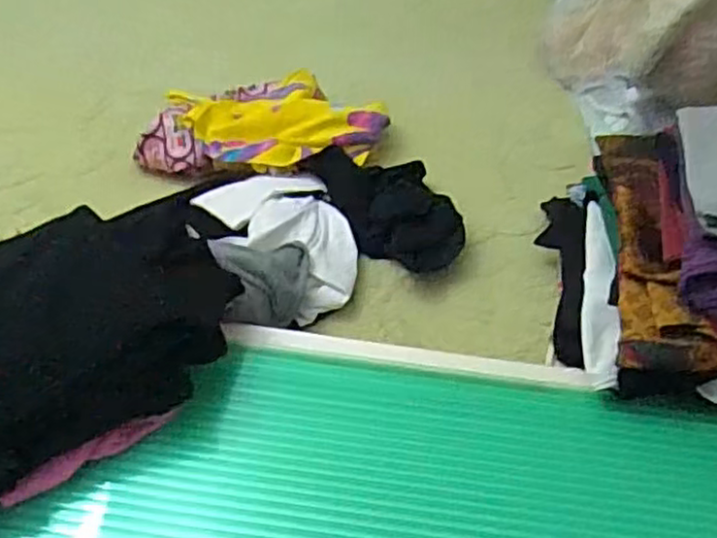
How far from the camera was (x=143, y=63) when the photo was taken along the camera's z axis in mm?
1182

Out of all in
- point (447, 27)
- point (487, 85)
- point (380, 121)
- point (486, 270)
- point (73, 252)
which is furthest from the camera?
point (447, 27)

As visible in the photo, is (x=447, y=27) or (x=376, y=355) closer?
(x=376, y=355)

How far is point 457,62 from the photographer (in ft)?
3.91

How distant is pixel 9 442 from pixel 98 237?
0.20 meters

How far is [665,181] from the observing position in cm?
73.7

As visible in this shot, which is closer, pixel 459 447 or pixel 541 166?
pixel 459 447

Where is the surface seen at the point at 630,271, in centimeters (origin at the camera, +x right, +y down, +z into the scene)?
(25.6, 0.2, 65.7)

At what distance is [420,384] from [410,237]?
189 millimetres

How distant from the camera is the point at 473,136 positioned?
1.03 m

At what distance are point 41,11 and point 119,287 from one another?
86.7cm

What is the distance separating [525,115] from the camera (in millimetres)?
1080

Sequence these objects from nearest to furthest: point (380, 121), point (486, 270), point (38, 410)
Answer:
point (38, 410), point (486, 270), point (380, 121)

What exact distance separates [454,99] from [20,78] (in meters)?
0.70

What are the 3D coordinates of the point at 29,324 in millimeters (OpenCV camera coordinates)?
(-286, 49, 617)

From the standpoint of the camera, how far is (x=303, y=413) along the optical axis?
67.4 cm

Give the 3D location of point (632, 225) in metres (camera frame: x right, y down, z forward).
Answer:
(0.267, -0.042, 0.681)

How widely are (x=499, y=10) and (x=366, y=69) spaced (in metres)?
0.37

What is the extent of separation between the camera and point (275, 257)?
76.1 cm

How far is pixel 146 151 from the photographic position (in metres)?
0.95

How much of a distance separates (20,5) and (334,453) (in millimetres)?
1065

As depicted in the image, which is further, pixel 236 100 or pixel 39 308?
pixel 236 100

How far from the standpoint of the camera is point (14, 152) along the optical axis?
1030mm
